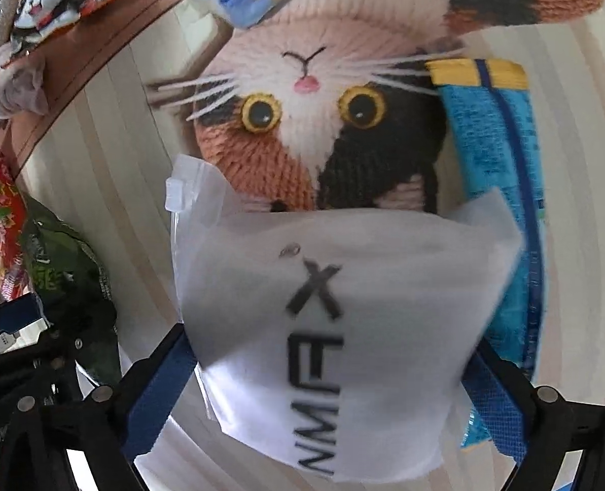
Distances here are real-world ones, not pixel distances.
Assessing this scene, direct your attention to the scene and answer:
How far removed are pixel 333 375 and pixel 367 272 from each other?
0.03 m

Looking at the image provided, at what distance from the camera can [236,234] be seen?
8.9cm

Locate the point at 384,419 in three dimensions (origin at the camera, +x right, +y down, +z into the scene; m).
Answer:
(0.023, 0.052, 0.081)

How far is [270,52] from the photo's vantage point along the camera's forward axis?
0.265 feet

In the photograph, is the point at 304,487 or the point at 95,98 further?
the point at 304,487

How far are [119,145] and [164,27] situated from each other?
0.05 metres

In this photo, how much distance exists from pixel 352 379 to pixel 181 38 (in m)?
0.12

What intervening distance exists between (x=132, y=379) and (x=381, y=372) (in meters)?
0.07

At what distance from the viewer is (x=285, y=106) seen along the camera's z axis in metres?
0.09

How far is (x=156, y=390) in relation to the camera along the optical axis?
7.6cm

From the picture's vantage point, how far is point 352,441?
8.5cm

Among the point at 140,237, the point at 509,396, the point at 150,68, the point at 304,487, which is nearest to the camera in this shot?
the point at 509,396

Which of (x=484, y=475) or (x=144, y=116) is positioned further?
(x=484, y=475)

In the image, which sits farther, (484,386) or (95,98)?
(95,98)

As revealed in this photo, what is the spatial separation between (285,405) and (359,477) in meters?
0.04

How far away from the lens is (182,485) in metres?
0.17

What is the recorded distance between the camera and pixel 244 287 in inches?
3.30

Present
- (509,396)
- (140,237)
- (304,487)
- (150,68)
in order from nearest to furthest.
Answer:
(509,396)
(150,68)
(140,237)
(304,487)

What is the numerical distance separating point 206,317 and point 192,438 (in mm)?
105

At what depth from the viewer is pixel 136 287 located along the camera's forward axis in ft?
0.38

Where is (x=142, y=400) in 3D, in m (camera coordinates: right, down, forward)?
(-0.043, 0.041, 0.068)

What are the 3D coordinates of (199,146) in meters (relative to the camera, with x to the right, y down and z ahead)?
(-0.033, -0.032, 0.094)

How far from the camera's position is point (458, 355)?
0.08 m
